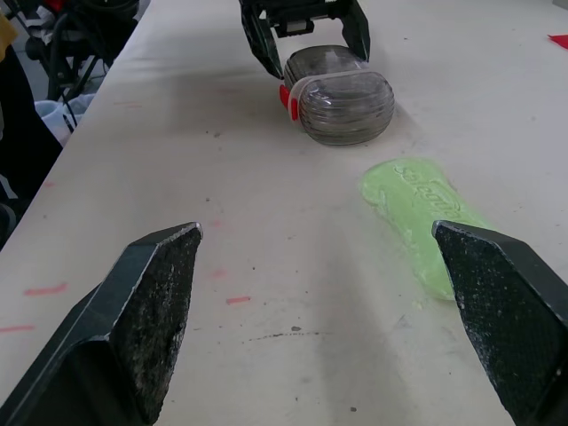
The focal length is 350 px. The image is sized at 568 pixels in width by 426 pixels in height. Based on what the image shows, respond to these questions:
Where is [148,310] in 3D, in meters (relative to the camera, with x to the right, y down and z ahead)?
(-0.027, 0.019, 0.067)

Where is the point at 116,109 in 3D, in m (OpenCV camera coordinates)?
(-0.159, -0.098, 0.325)

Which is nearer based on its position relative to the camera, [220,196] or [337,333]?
[337,333]

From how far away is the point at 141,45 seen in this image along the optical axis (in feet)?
1.455

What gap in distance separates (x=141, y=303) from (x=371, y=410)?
10.9 centimetres

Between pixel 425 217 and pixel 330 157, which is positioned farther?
pixel 330 157

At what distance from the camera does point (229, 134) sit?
28.7 cm

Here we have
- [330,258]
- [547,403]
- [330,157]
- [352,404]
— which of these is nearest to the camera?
[547,403]

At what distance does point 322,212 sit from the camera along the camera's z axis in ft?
0.708

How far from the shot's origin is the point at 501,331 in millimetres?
72

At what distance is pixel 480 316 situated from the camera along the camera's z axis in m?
0.080

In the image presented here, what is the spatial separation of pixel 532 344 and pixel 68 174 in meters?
0.288

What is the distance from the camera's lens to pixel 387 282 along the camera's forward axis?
0.177 meters

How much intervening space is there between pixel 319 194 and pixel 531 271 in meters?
0.166

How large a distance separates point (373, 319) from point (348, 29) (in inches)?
10.11

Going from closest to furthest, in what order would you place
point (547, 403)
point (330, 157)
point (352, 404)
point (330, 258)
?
point (547, 403) → point (352, 404) → point (330, 258) → point (330, 157)

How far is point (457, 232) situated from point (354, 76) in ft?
0.607

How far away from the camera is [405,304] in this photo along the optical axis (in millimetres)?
167

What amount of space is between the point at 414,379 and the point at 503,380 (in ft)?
0.255

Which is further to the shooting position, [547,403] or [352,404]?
[352,404]

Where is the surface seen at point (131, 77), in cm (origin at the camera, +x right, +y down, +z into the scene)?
(-16.7, -14.8, 37.5)

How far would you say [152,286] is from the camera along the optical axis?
6.9 centimetres

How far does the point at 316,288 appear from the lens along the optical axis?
0.578 ft
